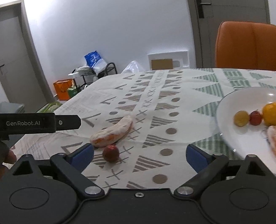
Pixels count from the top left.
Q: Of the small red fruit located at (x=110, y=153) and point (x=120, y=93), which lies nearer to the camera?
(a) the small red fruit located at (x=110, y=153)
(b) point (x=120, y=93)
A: a
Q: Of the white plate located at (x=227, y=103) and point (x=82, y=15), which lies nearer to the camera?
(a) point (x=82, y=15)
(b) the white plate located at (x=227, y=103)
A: b
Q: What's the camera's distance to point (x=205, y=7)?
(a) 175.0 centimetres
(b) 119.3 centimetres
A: b
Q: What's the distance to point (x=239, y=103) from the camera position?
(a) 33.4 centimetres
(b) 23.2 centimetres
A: b
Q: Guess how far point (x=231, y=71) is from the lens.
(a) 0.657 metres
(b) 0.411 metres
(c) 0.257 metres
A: b
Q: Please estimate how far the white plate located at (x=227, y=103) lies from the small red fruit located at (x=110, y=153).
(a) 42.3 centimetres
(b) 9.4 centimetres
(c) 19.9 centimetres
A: c
